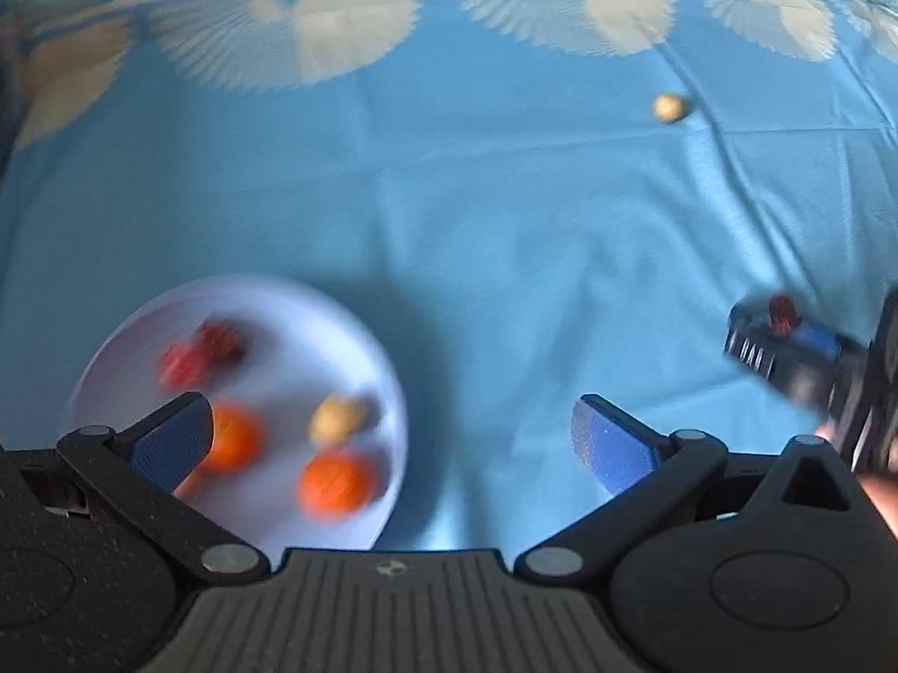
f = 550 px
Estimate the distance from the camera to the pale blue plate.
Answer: 32.0 cm
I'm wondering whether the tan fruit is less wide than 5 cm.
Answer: yes
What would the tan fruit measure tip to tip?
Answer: 3.4 cm
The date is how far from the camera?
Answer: 30.4 cm
